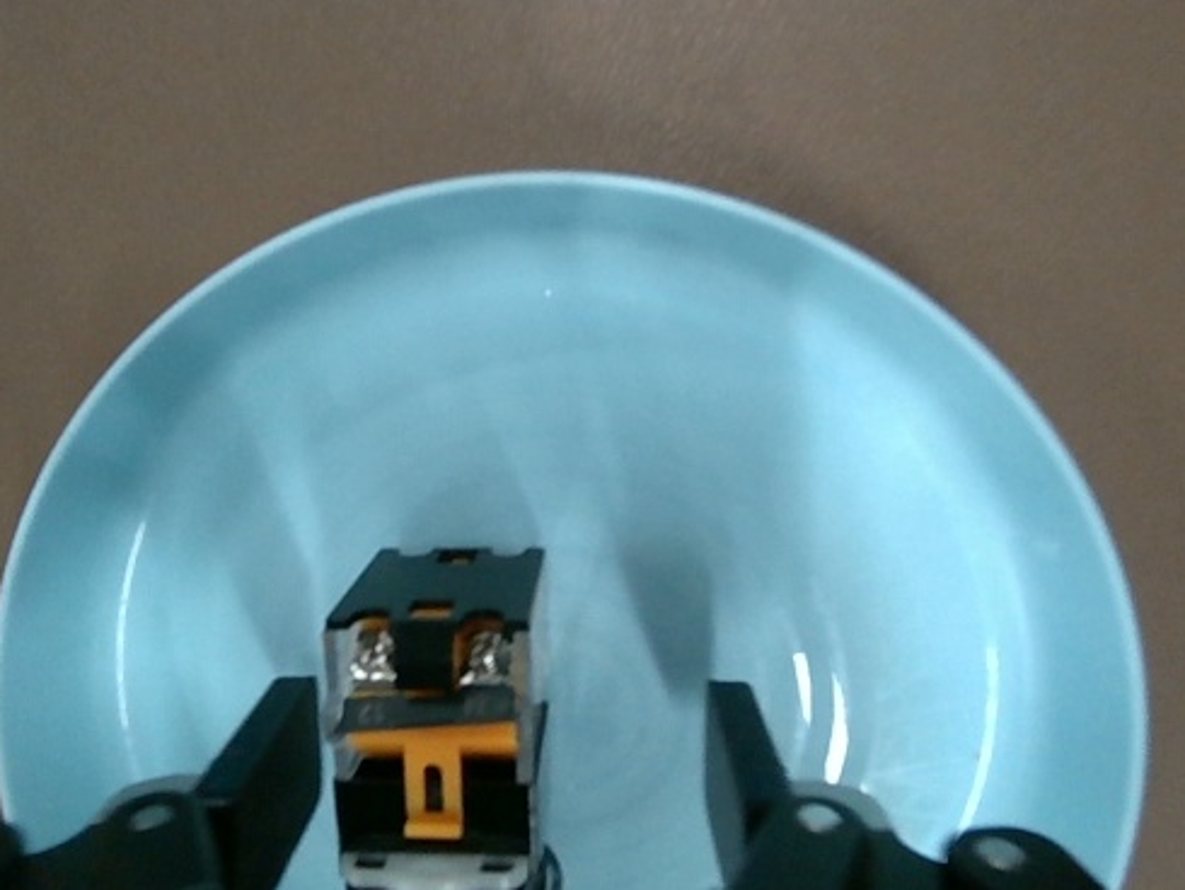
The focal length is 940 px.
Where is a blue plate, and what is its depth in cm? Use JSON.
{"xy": [784, 484], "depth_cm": 15.8}
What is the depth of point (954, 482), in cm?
15.3
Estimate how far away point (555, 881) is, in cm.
15.3
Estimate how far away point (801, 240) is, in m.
0.14
